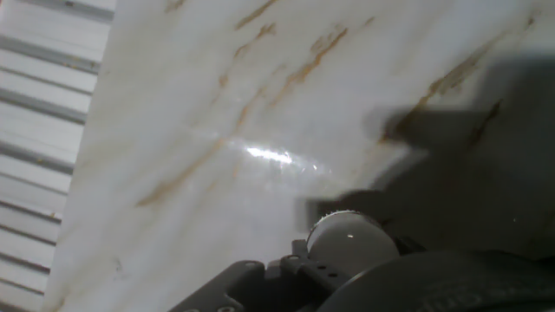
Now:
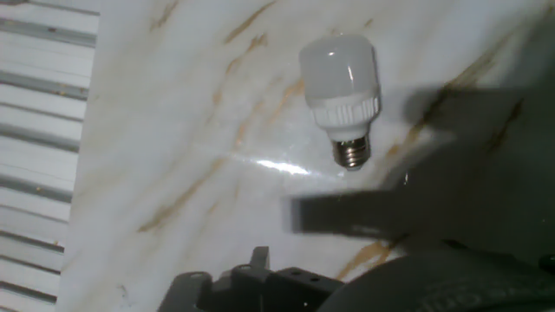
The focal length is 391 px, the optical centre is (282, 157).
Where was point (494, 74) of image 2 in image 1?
[480, 76]
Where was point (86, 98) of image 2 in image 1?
[97, 72]
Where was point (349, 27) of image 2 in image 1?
[352, 24]
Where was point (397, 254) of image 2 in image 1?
[383, 237]
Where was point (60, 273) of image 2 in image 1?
[55, 244]
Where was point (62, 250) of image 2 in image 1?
[59, 222]
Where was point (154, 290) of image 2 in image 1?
[149, 263]
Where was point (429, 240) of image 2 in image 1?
[414, 225]
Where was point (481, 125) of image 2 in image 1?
[466, 121]
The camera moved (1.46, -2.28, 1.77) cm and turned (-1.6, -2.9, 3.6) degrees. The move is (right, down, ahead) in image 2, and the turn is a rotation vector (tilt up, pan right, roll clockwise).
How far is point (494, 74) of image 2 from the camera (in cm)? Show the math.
Same point in image 1: (480, 76)
Lens distortion: small
Corrected for the turn = (480, 76) rotated by (1.6, 2.9, -3.6) degrees = (501, 49)
Shift in y = 49 − 74 = -25 px
Pixels from centre = 49 − 157 = -108 px
Depth = (focal length × move down − pixels from centre × move ahead) / shift = (391 × (-2.28) − (-108) × 1.77) / (-25) = (-891.48 − (-191.16)) / (-25) = -700.32 / (-25) = 28.0 cm
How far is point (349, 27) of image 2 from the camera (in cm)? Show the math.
Same point in image 1: (352, 24)
Lens distortion: small
Corrected for the turn = (352, 24) rotated by (1.6, 2.9, -3.6) degrees = (364, 5)
Shift in y = 5 − 27 = -22 px
Pixels from centre = 5 − 157 = -152 px
Depth = (focal length × move down − pixels from centre × move ahead) / shift = (391 × (-2.28) − (-152) × 1.77) / (-22) = (-891.48 − (-269.04)) / (-22) = -622.44 / (-22) = 28.3 cm
